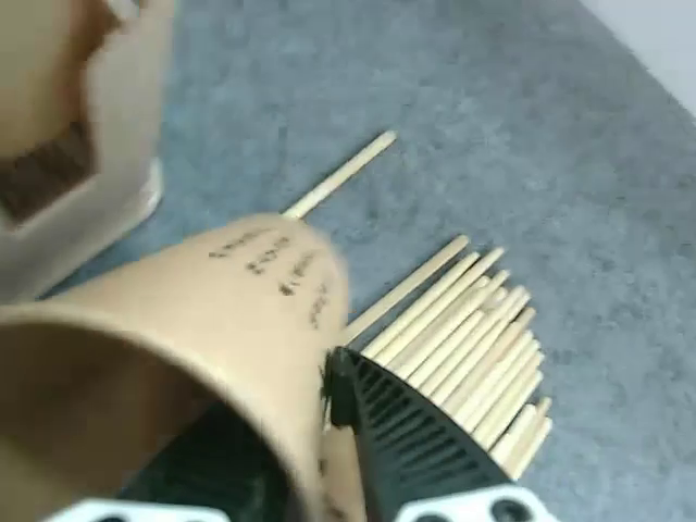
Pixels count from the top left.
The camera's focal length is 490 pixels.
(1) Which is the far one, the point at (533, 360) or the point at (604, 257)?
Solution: The point at (604, 257).
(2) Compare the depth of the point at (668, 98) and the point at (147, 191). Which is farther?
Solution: The point at (668, 98).
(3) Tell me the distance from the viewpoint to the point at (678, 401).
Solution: About 11.3 inches.
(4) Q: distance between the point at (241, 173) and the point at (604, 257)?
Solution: About 8.4 inches.
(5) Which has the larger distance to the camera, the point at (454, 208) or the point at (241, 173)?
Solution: The point at (454, 208).
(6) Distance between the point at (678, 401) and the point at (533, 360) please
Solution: About 4.4 inches.
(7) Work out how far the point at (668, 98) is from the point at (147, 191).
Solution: About 13.4 inches.
